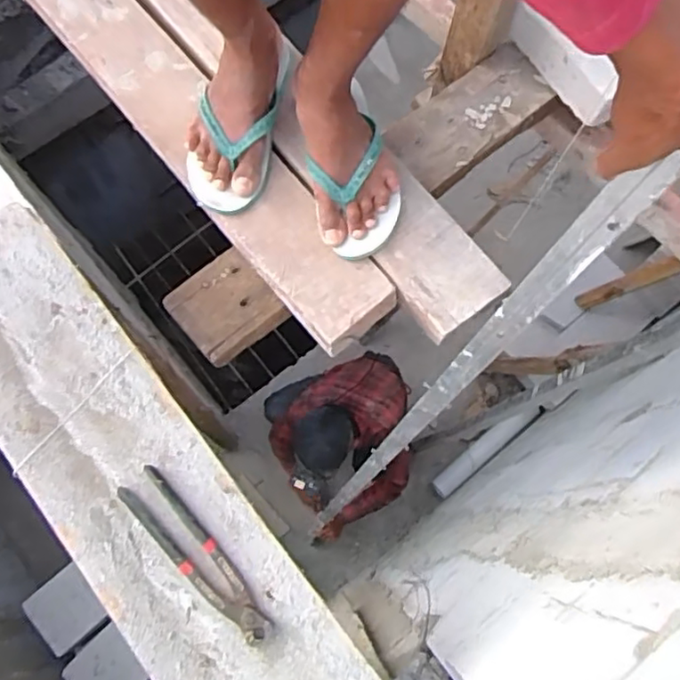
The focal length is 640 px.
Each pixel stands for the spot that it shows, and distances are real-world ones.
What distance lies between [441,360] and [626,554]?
1.949 metres

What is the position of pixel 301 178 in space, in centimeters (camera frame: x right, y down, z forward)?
(-5.2, -21.8, 87.0)

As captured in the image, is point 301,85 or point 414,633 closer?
point 301,85

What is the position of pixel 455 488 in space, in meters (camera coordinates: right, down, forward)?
(0.442, 0.569, 2.472)

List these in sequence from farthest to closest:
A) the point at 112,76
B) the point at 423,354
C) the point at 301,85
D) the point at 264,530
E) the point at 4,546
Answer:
the point at 423,354 → the point at 4,546 → the point at 112,76 → the point at 301,85 → the point at 264,530

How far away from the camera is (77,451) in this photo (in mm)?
726

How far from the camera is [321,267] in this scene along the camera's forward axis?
0.840 meters

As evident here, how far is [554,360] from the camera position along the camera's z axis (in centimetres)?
211.1

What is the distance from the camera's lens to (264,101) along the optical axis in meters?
0.829

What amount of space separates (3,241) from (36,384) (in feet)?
0.625

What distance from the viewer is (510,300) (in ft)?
2.216

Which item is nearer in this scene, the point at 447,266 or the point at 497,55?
the point at 447,266

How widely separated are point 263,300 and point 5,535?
181.8 cm

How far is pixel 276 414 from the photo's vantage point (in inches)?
93.11

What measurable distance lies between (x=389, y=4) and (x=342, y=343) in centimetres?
38.8

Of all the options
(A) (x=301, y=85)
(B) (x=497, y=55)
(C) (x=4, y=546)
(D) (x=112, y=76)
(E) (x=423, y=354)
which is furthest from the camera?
(E) (x=423, y=354)

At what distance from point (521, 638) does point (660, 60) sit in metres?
0.587

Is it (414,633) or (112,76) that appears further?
(414,633)

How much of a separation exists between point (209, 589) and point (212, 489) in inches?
4.09

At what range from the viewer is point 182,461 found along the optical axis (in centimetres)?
72.3

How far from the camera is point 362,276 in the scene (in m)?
0.833

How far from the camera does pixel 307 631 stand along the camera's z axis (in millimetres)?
674

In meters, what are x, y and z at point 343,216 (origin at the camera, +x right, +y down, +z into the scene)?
(0.004, -0.157, 0.818)
